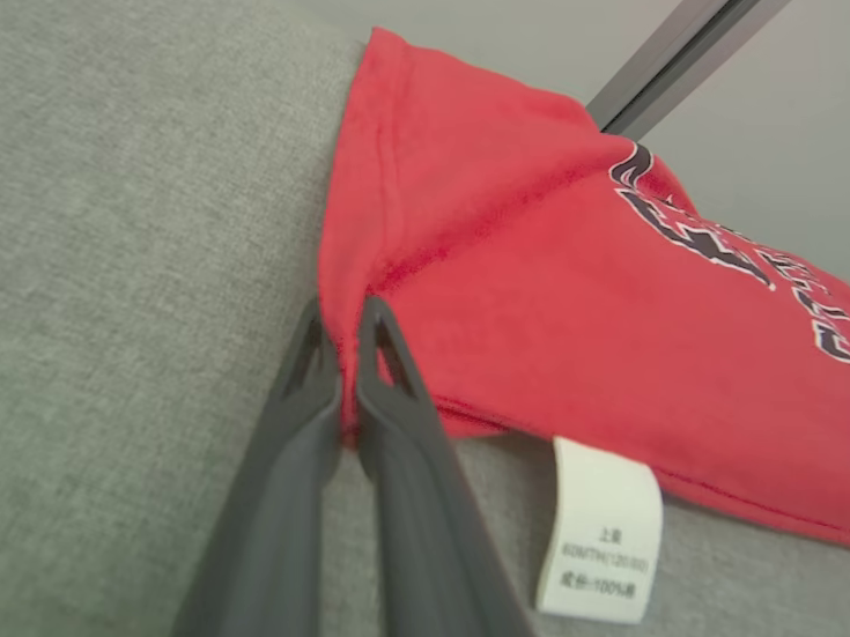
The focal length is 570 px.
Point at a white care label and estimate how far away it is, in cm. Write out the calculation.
Pixel: (600, 528)
Endpoints: (592, 619), (611, 453)
Size in the image = √((611 − 592)² + (619 − 453)²) = 167 px
Actual size ≈ 3.2 cm
Depth = focal length × actual size ÷ size in the image = 570 × 3.2 ÷ 167 = 10.9 cm
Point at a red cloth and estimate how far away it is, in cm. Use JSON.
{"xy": [606, 316], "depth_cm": 16.7}
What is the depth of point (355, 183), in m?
0.159
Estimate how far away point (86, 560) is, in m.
0.083
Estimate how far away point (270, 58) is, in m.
0.197
